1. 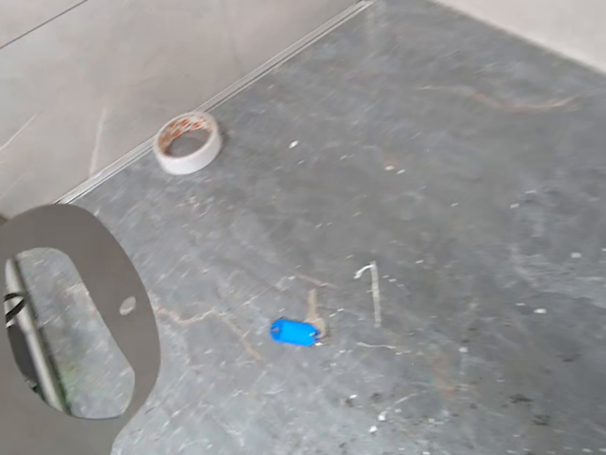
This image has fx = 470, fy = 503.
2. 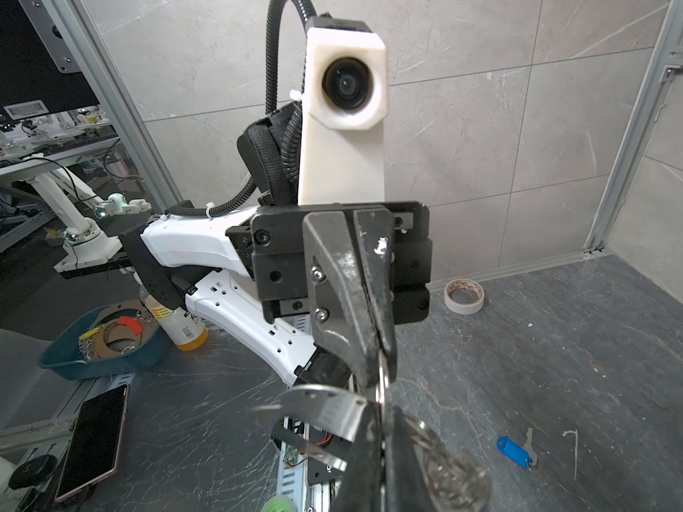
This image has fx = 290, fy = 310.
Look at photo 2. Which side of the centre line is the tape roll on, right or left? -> right
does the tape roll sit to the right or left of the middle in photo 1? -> left
